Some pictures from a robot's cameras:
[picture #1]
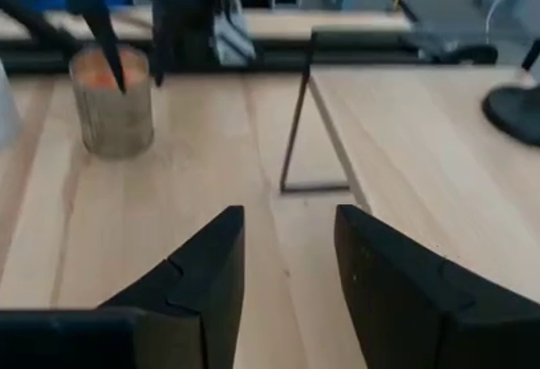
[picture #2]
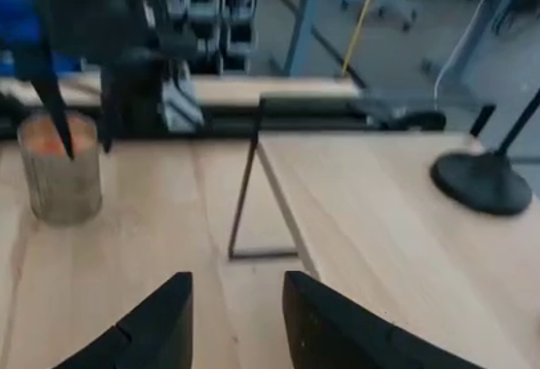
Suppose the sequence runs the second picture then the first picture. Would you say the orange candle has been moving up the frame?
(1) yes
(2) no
(1) yes
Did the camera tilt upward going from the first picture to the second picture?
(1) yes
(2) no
(1) yes
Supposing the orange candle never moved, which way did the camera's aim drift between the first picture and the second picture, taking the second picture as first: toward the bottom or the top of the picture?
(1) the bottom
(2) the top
(1) the bottom
